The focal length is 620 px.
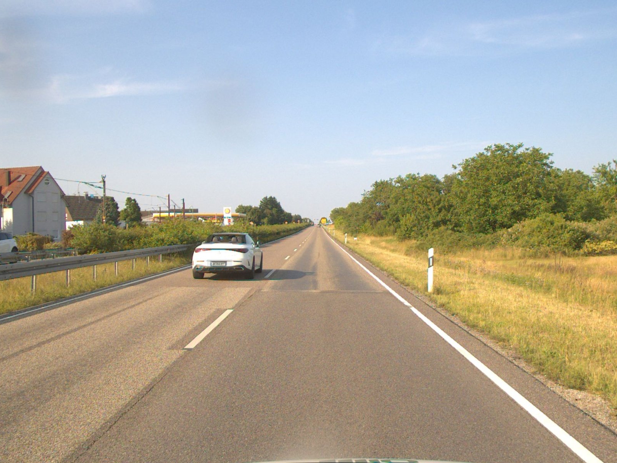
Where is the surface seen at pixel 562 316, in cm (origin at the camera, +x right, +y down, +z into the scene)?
(485, 155, 1173)

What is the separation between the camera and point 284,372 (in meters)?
6.74

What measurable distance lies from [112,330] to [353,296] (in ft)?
20.7

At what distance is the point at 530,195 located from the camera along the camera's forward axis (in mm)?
62379

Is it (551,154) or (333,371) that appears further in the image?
(551,154)

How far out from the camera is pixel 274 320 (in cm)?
1062

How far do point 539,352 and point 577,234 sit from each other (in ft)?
148

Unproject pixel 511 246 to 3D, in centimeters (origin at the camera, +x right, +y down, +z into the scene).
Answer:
(1688, 118, 5108)

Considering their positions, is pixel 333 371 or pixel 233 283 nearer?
pixel 333 371

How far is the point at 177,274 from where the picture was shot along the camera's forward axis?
2178cm

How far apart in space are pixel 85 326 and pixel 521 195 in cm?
5926

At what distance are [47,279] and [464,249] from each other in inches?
1482

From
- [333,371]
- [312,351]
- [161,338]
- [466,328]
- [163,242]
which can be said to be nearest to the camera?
[333,371]

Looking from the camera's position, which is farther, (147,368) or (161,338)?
(161,338)

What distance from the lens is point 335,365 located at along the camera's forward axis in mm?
7150

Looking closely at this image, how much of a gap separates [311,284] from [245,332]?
8.67 meters

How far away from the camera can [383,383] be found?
6261 mm

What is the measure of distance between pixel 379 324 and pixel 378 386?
13.9ft

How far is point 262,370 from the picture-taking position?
22.9 feet

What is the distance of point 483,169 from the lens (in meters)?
68.1

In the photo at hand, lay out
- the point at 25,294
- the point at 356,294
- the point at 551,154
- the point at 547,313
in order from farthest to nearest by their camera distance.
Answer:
1. the point at 551,154
2. the point at 356,294
3. the point at 25,294
4. the point at 547,313

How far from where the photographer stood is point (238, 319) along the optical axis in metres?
10.8

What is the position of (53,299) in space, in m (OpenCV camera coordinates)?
(-5.57, 1.42, 13.87)
